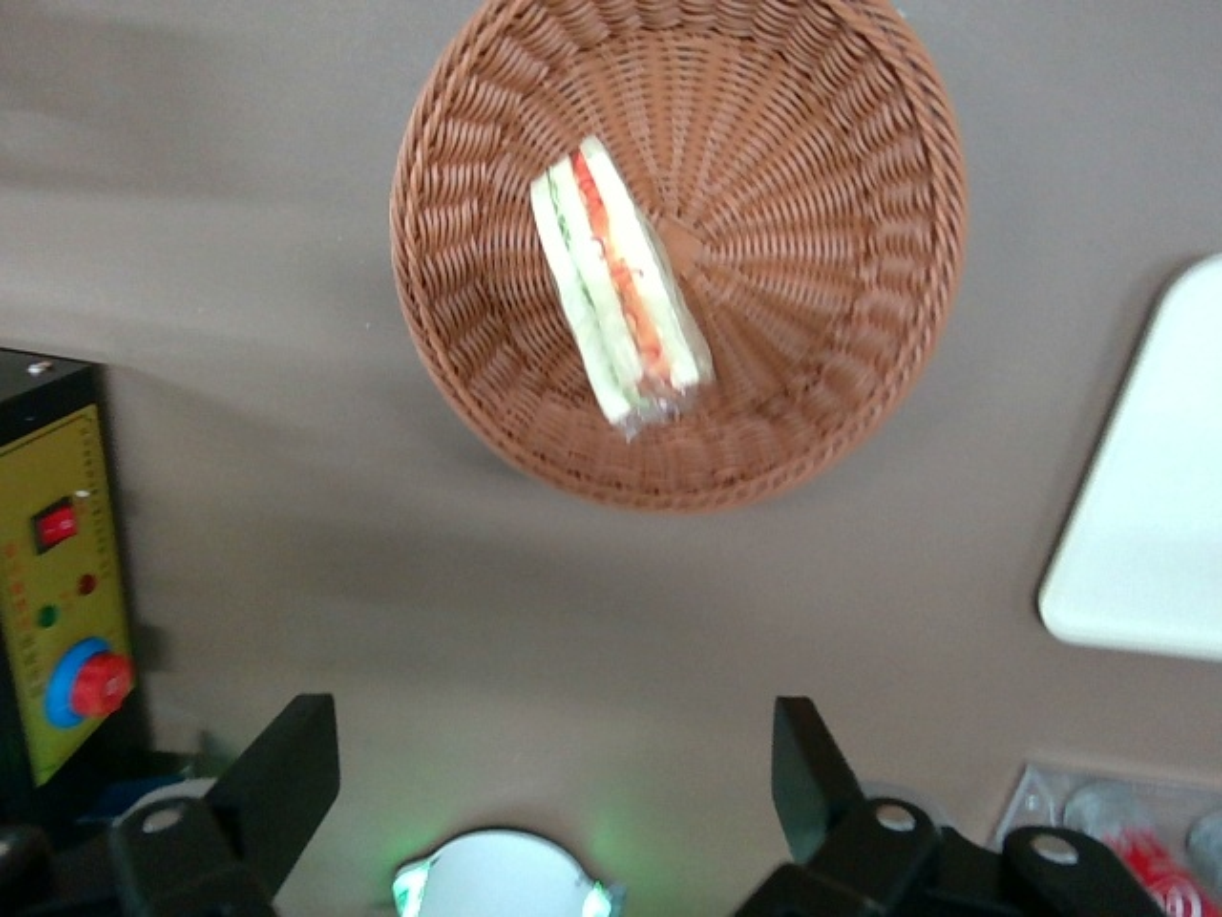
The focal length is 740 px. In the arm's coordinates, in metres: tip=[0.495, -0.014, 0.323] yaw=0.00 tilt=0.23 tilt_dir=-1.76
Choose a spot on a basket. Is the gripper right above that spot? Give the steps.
Basket: pixel (778, 132)
Going straight down, the gripper lands at: (604, 425)
Offset right in the picture ≈ 0.089 m
Offset up in the picture ≈ 0.125 m
Picture right, in the arm's axes = (cos(yaw), sin(yaw)) = (cos(0.00), sin(0.00)) = (1.000, 0.000)
Picture up, in the arm's axes = (-sin(yaw), cos(yaw)) = (0.000, 1.000)
Move = offset right × picture right + offset up × picture up = 0.089 × (1.000, 0.000) + 0.125 × (0.000, 1.000) = (0.089, 0.125) m
Goal = tip + move = (0.495, -0.014) + (0.089, 0.125) = (0.584, 0.111) m
Distance to move = √(0.089² + 0.125²) = 0.153 m
Lined up (within 0.02 m)? 0.153 ≥ 0.02, so no
